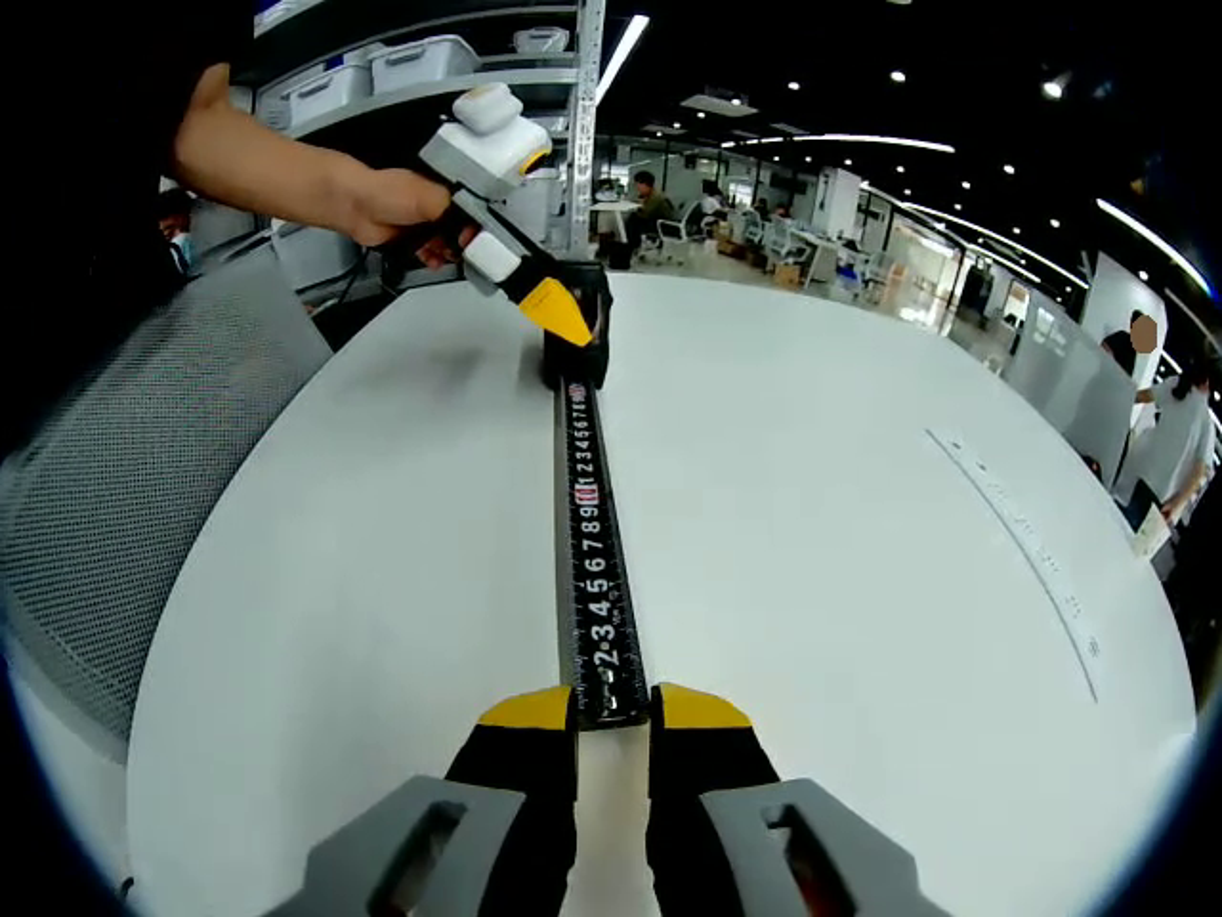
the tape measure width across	24mm
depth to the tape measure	123mm
